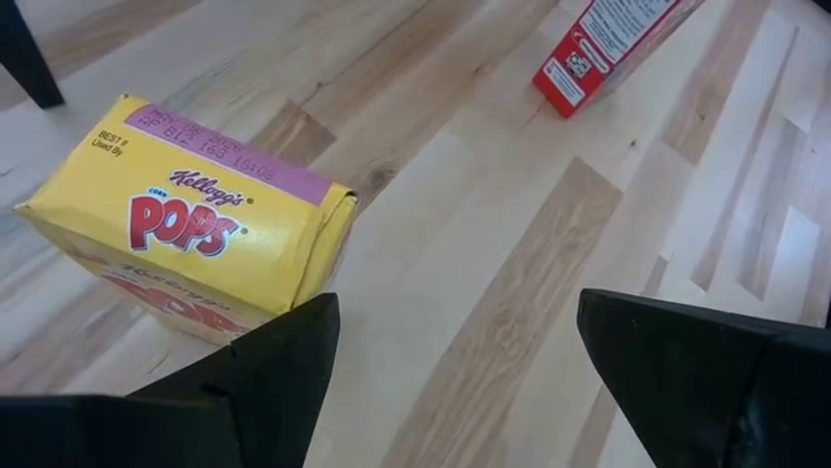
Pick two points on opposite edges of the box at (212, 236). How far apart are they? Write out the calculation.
Real span: about 6.7 cm
Edge pixels: (58, 170), (323, 284)
Span in pixels = sqrt((323 - 58)^2 + (284 - 170)^2) = 288 px
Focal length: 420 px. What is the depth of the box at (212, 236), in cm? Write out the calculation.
Depth = focal length * real span / span in pixels = 420 * 6.7 / 288 = 9.8 cm
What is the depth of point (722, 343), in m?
0.065
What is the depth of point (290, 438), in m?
0.077
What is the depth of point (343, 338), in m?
0.223
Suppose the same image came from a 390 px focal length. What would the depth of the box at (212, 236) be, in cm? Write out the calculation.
Depth = focal length * real span / span in pixels = 390 * 6.7 / 288 = 9.1 cm
